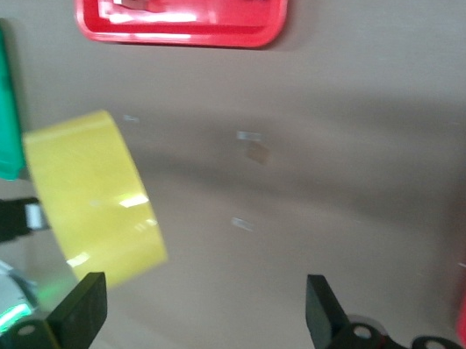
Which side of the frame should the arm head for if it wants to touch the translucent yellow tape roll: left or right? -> left
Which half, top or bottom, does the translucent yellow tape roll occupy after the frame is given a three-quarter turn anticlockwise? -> top
